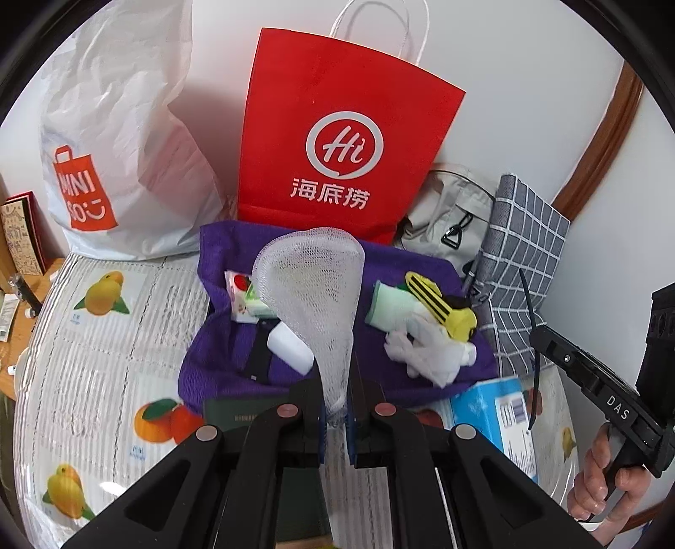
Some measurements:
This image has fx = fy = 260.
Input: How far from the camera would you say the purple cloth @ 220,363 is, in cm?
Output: Roughly 21.1 centimetres.
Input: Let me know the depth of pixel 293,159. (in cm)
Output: Roughly 26.1 centimetres.
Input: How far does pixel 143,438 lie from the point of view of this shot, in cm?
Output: Roughly 16.2 centimetres.
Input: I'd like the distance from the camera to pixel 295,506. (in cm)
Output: Roughly 12.9 centimetres.
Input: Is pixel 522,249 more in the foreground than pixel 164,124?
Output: No.
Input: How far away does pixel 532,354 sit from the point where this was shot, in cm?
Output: Roughly 33.9 centimetres.
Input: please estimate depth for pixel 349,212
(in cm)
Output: Roughly 32.6 centimetres.
